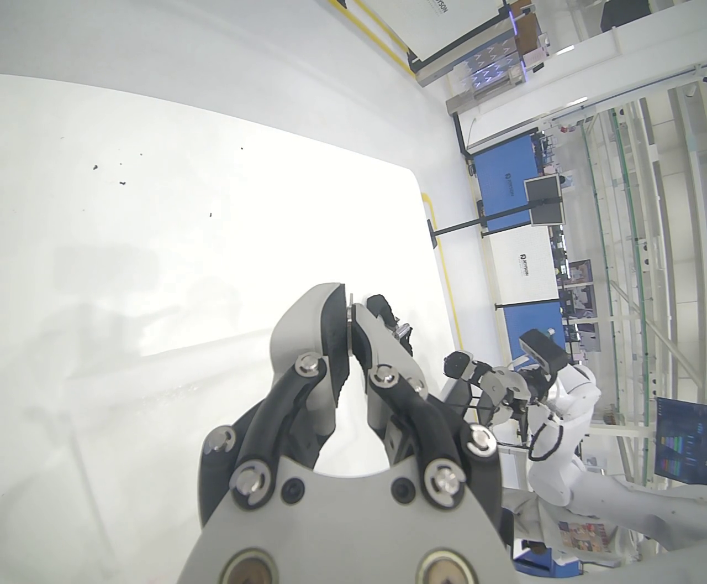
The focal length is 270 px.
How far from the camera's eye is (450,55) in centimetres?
274.2

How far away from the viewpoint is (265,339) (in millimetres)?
303

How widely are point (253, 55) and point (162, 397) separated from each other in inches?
71.03

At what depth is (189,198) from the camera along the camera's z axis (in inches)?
10.19

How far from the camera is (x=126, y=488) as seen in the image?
17.9 centimetres

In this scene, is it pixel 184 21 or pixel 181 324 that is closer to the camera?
pixel 181 324

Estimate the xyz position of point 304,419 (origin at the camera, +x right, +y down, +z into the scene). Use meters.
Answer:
(-0.014, 0.038, 0.086)

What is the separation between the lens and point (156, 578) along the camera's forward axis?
0.181 meters

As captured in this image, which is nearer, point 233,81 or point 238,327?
point 238,327

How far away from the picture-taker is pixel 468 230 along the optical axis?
3.750 meters

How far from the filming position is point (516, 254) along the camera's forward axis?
3928 mm

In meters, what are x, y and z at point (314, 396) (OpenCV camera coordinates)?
(-0.011, 0.032, 0.090)

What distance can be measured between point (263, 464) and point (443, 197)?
3552 millimetres

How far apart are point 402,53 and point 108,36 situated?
10.219 feet

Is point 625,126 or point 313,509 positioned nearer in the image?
point 313,509

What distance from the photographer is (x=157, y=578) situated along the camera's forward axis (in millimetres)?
182

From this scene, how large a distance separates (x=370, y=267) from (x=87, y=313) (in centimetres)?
41.0
